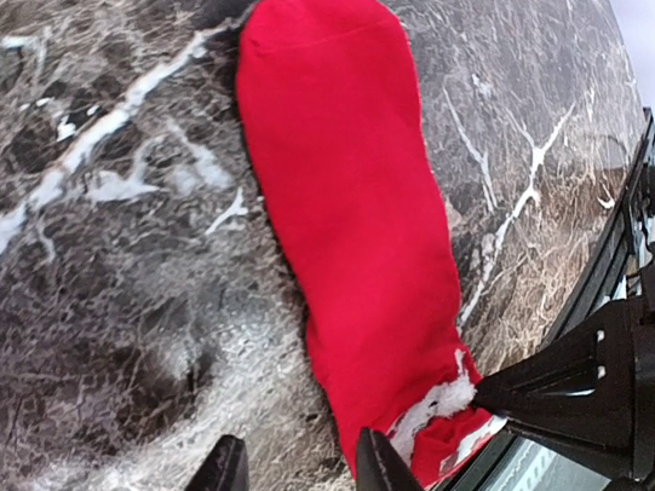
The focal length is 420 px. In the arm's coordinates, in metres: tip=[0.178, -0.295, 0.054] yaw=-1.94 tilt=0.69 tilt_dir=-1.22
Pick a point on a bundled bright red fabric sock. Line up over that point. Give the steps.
Bundled bright red fabric sock: at (328, 86)
Where the gripper would land: (227, 390)
Gap right in the image: about 0.034 m
Gap up in the image: about 0.102 m
Image right, in the arm's axes = (cos(yaw), sin(yaw)) = (cos(-1.94), sin(-1.94)) = (-0.361, -0.933)
Image up, in the arm's axes = (-sin(yaw), cos(yaw)) = (0.933, -0.361)
Move = gap right * image right + gap up * image up = 0.034 * (-0.361, -0.933) + 0.102 * (0.933, -0.361) = (0.083, -0.069) m
New position = tip + move = (0.178, -0.295) + (0.083, -0.069) = (0.261, -0.364) m
Distance to move = sqrt(0.083^2 + (-0.069)^2) = 0.108 m
Lined up already (within 0.02 m)? 0.108 >= 0.02, so no
